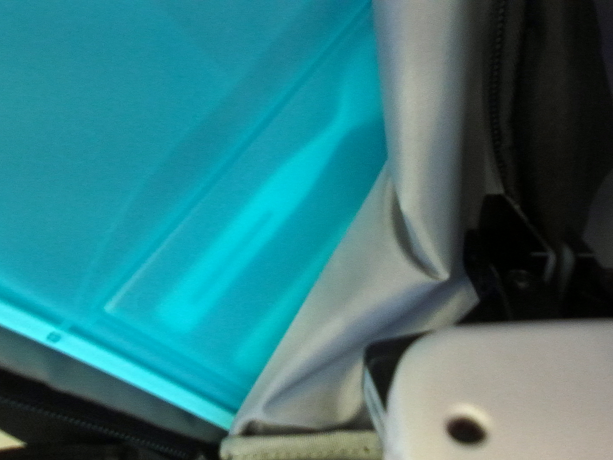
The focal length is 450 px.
**Question:** Compute the depth of the lunch box seen at 107,145 in camera coordinates. [centimetres] Tell me briefly.
**Answer:** About 12.8 cm from the camera.

**Question:** I need the actual distance from the spot at 444,360 to the lunch box seen at 107,145, not the on-screen one. [centimetres] Tell me briefly.
**Answer:** 10.5 cm

**Question:** distance from camera to the spot at 173,196? [centimetres] Tell me briefly.
**Answer:** About 13.8 cm from the camera.

**Question:** Looking at this photo, is the spot at 118,436 farther from the camera than the spot at 28,289?
**Answer:** Yes

**Question:** Depth to the spot at 255,439, please. [centimetres] Tell me briefly.
**Answer:** Approximately 15.4 cm.

